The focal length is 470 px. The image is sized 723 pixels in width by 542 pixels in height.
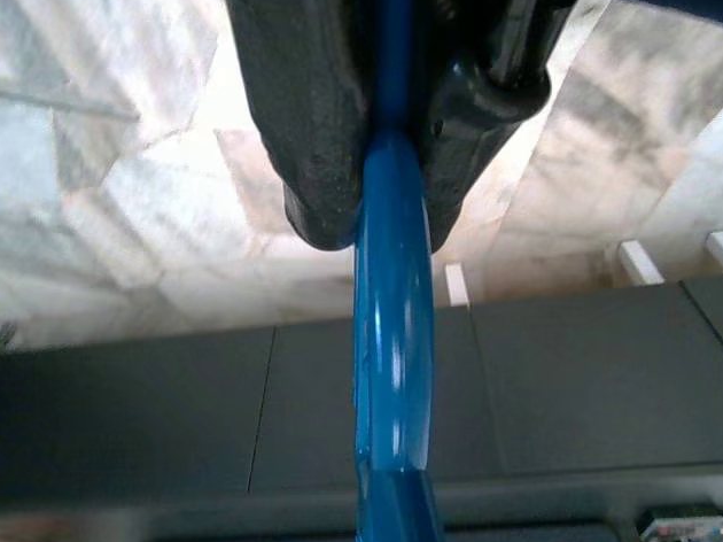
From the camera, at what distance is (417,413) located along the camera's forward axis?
6.5 cm

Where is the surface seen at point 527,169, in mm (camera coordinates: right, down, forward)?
(338, -208, 942)

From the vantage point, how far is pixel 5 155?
2.869ft

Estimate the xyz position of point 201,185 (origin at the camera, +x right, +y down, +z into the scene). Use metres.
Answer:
(-0.325, -0.174, 0.944)

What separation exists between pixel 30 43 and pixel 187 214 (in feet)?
1.260

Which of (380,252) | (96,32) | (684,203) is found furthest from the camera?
(684,203)

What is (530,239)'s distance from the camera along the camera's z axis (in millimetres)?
1114

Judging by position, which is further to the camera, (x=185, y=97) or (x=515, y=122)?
(x=185, y=97)

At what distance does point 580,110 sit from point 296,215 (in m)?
0.915

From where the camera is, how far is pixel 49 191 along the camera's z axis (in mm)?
935

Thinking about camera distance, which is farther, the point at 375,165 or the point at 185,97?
the point at 185,97

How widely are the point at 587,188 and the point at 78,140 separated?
1025 millimetres

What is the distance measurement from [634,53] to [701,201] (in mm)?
470

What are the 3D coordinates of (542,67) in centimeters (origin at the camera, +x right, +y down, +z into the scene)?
(2.6, -2.9, 6.5)

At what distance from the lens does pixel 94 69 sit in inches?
30.98

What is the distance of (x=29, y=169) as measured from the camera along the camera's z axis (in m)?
0.899

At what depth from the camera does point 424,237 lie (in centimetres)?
6.2

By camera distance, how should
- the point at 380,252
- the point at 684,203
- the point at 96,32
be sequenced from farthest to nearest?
the point at 684,203 > the point at 96,32 > the point at 380,252

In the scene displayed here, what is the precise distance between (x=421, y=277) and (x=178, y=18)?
844 mm

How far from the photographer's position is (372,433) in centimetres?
6.5

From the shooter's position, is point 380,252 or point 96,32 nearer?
point 380,252

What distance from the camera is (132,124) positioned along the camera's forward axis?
2.788 feet

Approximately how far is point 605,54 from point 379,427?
0.904 metres
